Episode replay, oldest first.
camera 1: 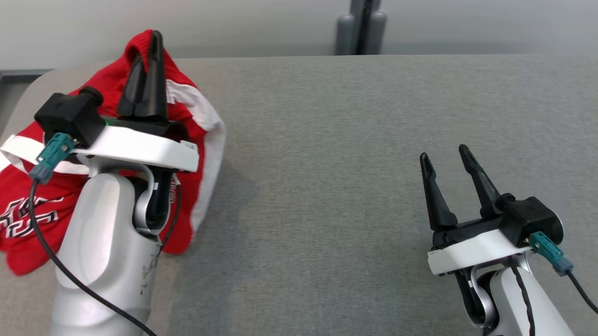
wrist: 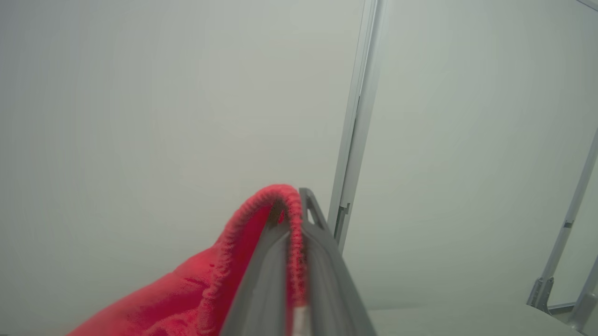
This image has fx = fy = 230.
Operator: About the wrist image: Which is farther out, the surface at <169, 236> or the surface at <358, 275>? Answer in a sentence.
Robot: Between the surface at <169, 236> and the surface at <358, 275>, the greater distance from the camera belongs to the surface at <358, 275>.
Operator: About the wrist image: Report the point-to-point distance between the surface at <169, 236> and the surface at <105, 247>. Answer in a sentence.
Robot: The segment joining the surface at <169, 236> and the surface at <105, 247> has a length of 146 millimetres.
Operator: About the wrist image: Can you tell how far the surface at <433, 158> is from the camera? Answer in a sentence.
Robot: The surface at <433, 158> has a depth from the camera of 689 millimetres.
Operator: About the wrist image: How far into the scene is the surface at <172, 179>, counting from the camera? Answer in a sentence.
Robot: The distance between the lens and the surface at <172, 179> is 532 millimetres.
